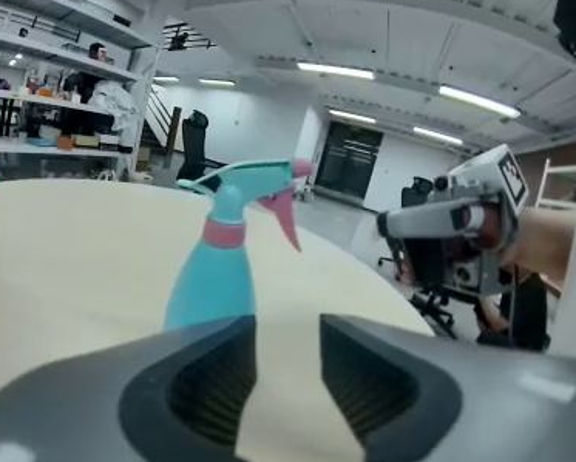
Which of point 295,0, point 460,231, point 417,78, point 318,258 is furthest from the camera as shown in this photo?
point 417,78

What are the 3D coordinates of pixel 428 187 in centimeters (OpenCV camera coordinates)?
(153.5, -44.2, 228.9)

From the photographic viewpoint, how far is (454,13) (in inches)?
52.24

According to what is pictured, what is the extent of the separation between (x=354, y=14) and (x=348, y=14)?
0.086m

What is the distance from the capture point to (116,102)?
1.762m

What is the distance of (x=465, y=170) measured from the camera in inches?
8.82

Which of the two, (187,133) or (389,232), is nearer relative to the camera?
(389,232)

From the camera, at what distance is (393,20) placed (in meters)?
1.949

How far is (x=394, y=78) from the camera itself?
3.288 metres

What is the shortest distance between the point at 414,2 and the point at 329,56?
2181 mm

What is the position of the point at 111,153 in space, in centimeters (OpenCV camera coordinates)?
(-178.9, -74.2, 193.0)

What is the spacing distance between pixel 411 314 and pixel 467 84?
13.897 feet

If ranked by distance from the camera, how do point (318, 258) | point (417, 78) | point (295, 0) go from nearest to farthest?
point (318, 258) < point (295, 0) < point (417, 78)

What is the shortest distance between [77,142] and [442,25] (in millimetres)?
3998

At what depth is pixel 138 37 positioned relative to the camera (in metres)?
1.634

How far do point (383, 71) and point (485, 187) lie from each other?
172.75 inches

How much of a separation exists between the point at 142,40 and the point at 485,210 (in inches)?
118.30

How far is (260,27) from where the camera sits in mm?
2789

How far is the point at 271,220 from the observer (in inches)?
29.06

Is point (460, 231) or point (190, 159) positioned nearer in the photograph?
point (460, 231)

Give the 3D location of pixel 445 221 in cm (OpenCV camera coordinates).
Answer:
(14.6, -0.6, 19.3)

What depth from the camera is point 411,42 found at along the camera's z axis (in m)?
2.252
